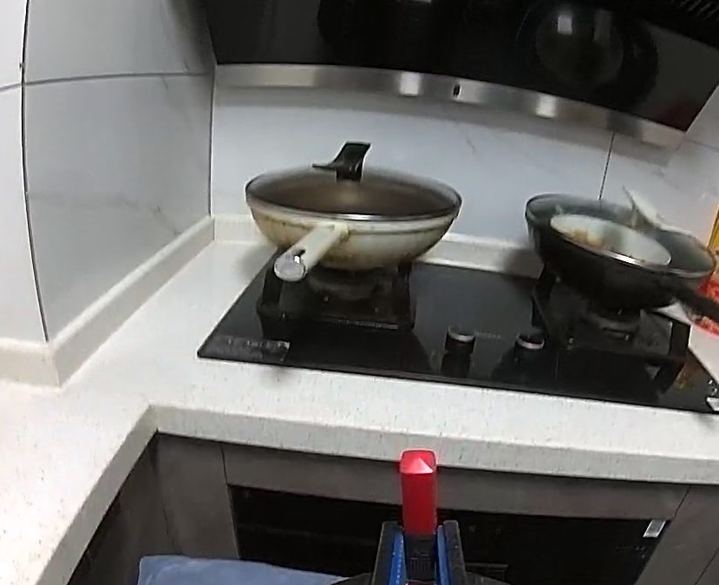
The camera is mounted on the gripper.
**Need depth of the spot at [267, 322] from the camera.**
about 75.0 cm

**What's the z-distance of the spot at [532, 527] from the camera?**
about 60.3 cm

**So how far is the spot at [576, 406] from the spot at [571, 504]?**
about 12.4 cm

